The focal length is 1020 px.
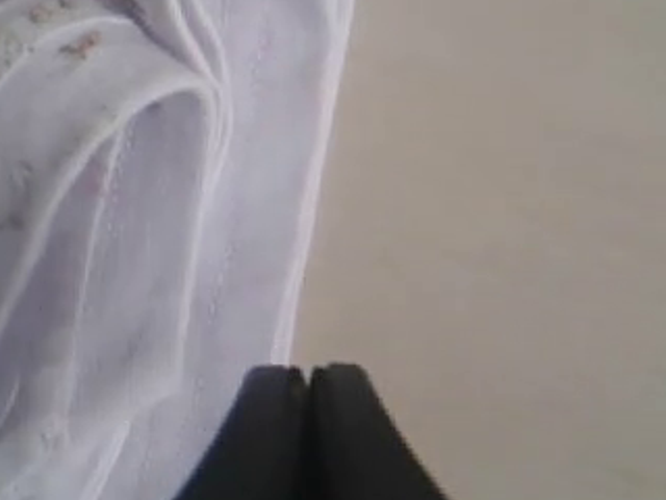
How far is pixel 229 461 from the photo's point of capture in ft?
0.310

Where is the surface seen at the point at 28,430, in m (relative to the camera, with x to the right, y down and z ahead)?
(-0.042, 0.025, 0.144)

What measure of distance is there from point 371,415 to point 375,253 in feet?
0.225

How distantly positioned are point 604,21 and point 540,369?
0.056m

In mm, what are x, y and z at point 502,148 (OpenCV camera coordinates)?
(27, -16, 165)

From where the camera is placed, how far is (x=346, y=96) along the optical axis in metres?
0.168

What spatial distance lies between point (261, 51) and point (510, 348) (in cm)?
6.3

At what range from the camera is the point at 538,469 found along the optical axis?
0.172 metres

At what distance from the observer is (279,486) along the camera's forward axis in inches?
3.59

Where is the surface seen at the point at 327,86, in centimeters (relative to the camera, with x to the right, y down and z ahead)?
(-0.1, -2.6, 16.4)

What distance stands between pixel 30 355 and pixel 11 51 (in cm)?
4.2

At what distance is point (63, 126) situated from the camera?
12.8cm

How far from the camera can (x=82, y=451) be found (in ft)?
0.492

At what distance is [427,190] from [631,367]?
42mm

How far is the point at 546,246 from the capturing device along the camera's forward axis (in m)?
0.166

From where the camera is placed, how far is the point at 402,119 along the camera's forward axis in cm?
16.7

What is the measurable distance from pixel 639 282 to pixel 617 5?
1.72 inches

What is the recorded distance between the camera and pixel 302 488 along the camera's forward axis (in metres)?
0.099
